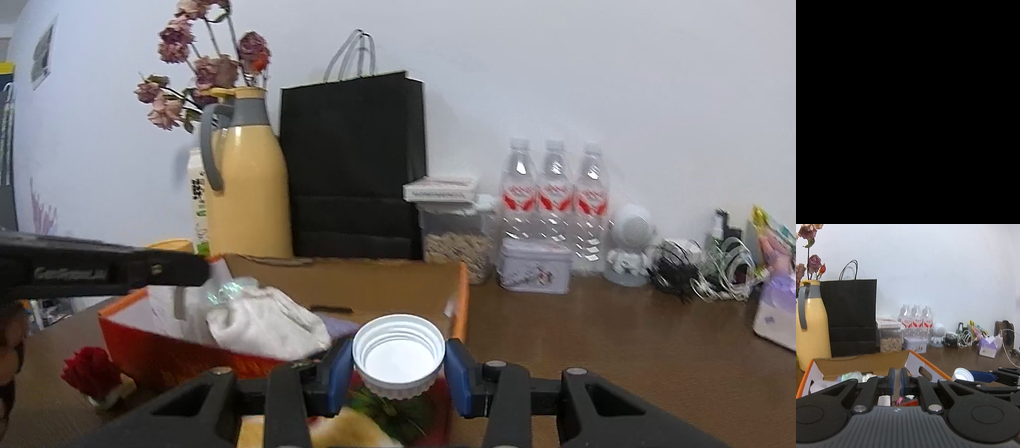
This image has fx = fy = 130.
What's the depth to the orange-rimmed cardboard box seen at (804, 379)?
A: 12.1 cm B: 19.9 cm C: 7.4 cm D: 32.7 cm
B
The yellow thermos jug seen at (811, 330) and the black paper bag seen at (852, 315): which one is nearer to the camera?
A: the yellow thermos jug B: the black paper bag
A
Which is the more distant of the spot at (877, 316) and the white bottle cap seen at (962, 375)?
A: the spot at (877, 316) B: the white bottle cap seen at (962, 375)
A
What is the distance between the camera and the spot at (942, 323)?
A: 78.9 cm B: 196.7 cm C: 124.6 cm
A
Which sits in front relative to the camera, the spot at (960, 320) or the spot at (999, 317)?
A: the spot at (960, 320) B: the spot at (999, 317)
A
